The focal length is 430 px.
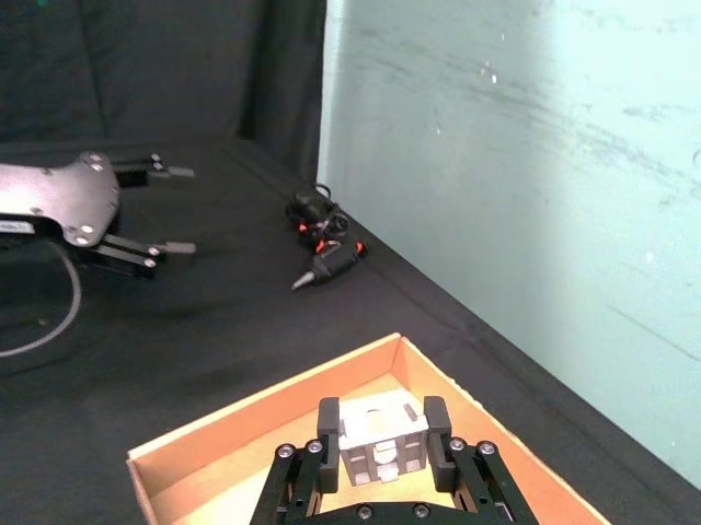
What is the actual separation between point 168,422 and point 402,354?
176 mm

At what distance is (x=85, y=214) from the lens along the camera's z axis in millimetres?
280

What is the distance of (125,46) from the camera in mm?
677

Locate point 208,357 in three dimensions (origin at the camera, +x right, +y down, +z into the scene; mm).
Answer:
(-111, 74, 340)

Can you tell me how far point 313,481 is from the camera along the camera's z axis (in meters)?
0.121

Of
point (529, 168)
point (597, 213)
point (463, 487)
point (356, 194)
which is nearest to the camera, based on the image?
point (463, 487)

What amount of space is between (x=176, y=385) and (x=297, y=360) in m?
0.094

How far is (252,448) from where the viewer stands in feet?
0.918

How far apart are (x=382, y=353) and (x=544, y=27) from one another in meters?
0.539

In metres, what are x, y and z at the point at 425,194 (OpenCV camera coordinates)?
(0.151, -0.137, 0.856)

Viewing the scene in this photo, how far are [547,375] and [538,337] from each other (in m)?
0.350

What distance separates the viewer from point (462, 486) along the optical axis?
12.7 centimetres

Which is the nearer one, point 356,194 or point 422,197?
point 422,197

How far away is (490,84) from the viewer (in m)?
0.687

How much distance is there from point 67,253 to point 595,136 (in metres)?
0.613

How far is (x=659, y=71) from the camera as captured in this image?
50.1 cm

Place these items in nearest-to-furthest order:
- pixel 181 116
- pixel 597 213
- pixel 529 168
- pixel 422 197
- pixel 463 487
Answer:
pixel 463 487
pixel 597 213
pixel 529 168
pixel 181 116
pixel 422 197

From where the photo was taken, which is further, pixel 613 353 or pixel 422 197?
pixel 422 197

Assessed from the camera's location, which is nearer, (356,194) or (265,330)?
(265,330)

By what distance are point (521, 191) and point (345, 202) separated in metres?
0.501

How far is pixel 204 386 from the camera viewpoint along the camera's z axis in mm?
317

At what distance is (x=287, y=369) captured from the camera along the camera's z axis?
0.346 meters

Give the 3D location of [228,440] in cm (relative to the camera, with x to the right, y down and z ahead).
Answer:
(-7.5, 11.0, 26.7)
